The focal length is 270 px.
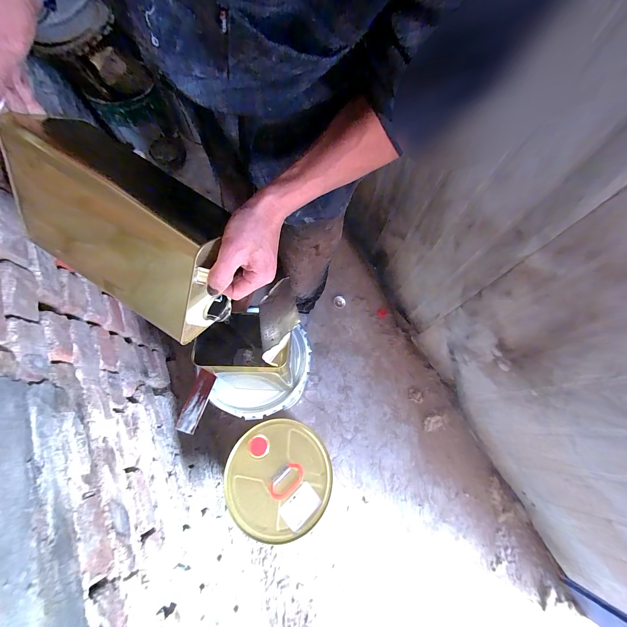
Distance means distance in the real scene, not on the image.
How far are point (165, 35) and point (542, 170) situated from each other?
56.8cm

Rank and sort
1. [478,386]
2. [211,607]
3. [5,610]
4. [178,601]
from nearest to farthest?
1. [5,610]
2. [178,601]
3. [211,607]
4. [478,386]

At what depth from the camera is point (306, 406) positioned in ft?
3.383

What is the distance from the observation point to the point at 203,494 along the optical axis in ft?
2.601

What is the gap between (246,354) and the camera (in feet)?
2.388

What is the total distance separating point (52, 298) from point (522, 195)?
0.964 m

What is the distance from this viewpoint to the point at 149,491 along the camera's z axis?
58.1 centimetres

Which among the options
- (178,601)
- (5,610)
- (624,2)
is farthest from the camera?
(178,601)

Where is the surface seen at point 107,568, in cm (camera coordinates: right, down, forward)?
(-32.1, 39.7, 42.0)

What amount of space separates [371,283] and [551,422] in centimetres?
73.0

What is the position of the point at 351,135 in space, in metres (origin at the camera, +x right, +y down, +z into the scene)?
(0.040, -0.186, 0.282)

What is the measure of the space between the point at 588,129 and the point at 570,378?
1.498 feet

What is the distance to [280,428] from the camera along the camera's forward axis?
712 millimetres

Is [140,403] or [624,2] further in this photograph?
[140,403]

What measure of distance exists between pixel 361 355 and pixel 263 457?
0.560 m

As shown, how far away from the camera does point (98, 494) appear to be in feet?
1.519

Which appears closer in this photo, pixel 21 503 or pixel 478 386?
pixel 21 503

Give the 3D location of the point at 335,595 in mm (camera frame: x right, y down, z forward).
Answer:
(69, 876, 840)

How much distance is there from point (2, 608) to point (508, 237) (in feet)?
2.983

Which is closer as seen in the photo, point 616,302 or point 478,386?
point 616,302

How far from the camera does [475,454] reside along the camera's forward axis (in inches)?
37.38

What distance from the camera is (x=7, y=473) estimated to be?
1.113 feet

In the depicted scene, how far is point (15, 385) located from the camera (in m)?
0.401
